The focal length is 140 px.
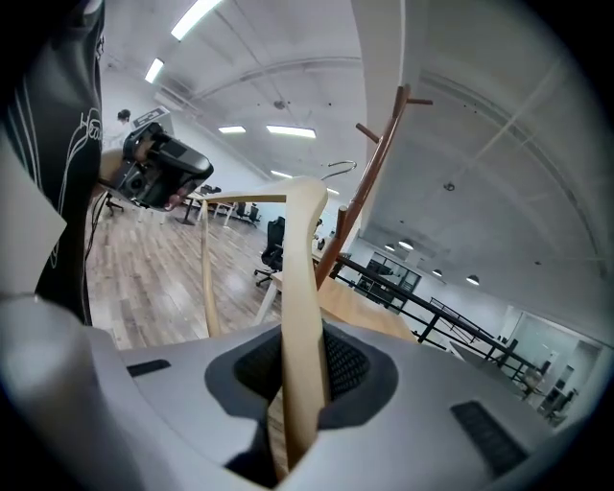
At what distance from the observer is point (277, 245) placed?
7.162 ft

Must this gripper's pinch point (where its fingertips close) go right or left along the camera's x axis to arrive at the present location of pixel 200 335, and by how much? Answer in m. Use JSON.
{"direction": "left", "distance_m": 0.844}

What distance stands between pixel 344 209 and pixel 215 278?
6.634 feet

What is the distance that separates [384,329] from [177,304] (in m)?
1.736

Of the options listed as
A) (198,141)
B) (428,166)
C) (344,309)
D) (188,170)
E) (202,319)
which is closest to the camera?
(188,170)

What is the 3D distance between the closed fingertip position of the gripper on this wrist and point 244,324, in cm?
149.1

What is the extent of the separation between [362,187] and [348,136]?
349.1cm

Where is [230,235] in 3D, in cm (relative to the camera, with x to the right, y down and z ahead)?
(-219.8, -34.6, 388.8)

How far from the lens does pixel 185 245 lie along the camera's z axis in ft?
6.679

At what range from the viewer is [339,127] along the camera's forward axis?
2.591 meters

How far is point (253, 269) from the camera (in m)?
2.564

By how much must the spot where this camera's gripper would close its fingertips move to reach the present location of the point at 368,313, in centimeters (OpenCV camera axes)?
(49.2, 46.4, 92.7)

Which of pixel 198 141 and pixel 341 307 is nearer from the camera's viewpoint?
pixel 341 307

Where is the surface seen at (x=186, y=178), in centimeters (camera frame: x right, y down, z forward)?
(-17.5, -10.0, 16.3)

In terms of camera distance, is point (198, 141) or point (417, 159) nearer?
point (417, 159)

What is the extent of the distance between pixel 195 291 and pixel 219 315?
1.372ft

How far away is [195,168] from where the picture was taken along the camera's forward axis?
14.9 cm

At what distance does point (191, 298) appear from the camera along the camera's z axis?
1186 mm

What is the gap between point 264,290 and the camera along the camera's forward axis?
6.812ft

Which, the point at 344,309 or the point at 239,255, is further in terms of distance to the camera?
the point at 239,255

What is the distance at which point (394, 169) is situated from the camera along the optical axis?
269.1 centimetres

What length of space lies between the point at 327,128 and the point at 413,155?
195.8cm

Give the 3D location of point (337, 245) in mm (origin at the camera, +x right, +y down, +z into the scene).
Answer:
(71, -3, 337)

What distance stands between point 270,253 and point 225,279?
0.760 meters

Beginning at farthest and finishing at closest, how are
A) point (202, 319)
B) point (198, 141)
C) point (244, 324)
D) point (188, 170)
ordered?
point (198, 141), point (244, 324), point (202, 319), point (188, 170)

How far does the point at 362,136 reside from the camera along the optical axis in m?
2.572

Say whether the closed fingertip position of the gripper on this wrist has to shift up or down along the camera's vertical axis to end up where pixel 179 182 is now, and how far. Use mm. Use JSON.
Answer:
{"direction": "up", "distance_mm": 150}
